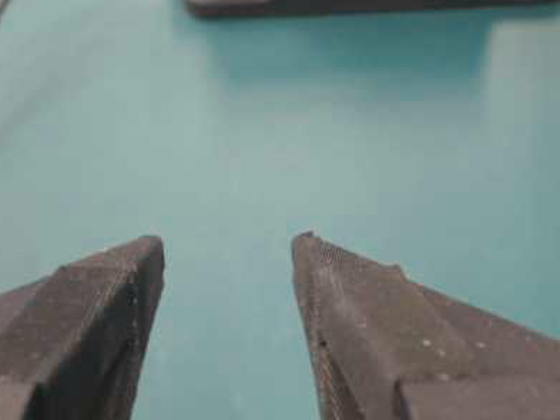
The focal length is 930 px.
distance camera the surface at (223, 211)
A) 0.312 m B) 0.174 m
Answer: A
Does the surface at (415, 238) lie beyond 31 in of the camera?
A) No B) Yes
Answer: A
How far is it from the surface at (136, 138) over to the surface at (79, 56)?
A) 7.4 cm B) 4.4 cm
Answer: B
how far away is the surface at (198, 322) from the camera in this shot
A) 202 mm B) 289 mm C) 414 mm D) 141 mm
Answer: B
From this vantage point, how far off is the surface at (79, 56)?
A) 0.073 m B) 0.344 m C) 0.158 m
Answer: B
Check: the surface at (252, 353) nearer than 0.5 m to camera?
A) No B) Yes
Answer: B
